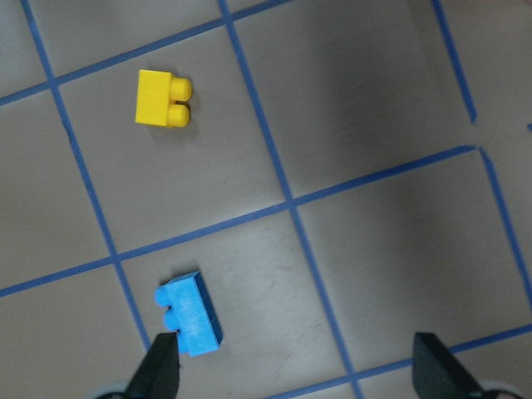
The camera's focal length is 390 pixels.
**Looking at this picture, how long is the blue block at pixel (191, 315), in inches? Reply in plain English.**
Approximately 3.8 in.

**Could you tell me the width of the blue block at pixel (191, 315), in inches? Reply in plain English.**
I'd estimate 2.4 in.

